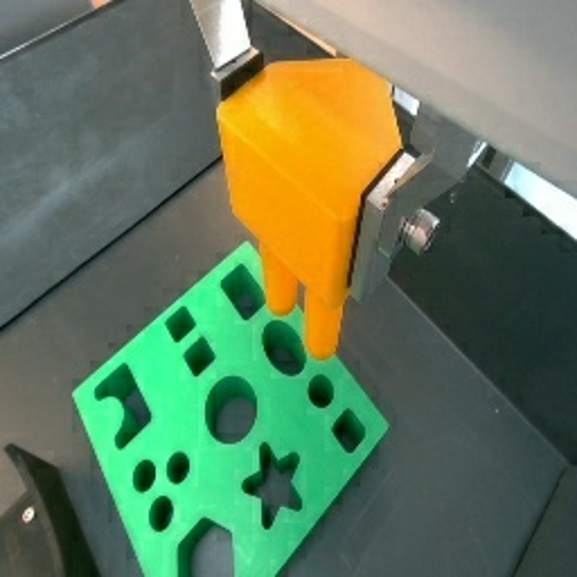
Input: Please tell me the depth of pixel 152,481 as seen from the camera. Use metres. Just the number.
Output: 0.351
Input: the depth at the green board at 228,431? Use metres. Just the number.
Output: 0.383
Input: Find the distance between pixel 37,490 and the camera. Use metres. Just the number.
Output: 0.317
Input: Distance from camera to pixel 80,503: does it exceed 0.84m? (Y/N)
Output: N
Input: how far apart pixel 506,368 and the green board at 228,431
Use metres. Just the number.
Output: 0.307
